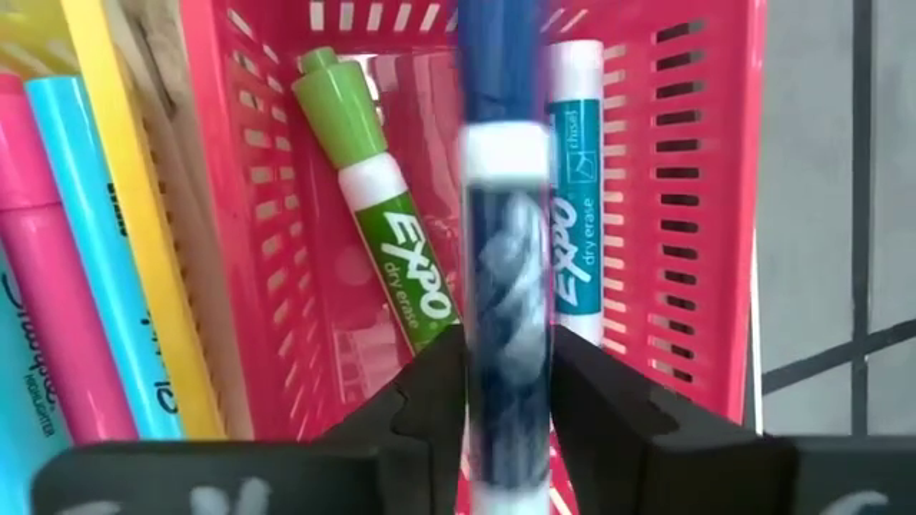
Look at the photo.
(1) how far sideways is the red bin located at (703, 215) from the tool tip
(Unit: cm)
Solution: The side-to-side move that centers the gripper on the red bin located at (703, 215) is 5.2 cm right.
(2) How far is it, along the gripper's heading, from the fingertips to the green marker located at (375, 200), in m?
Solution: Ignoring sideways offset, the green marker located at (375, 200) is ahead of the fingertips along the approach axis by 0.023 m.
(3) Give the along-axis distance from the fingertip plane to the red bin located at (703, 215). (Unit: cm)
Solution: Depth-wise, along the approach, the red bin located at (703, 215) lies in front of the fingers by 1.9 cm.
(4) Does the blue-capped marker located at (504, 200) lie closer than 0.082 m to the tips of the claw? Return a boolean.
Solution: true
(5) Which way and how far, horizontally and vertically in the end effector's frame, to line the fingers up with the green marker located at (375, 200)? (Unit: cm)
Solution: The alignment correction needed for the green marker located at (375, 200) in the gripper's frame is 3.2 cm left and 2.8 cm up.
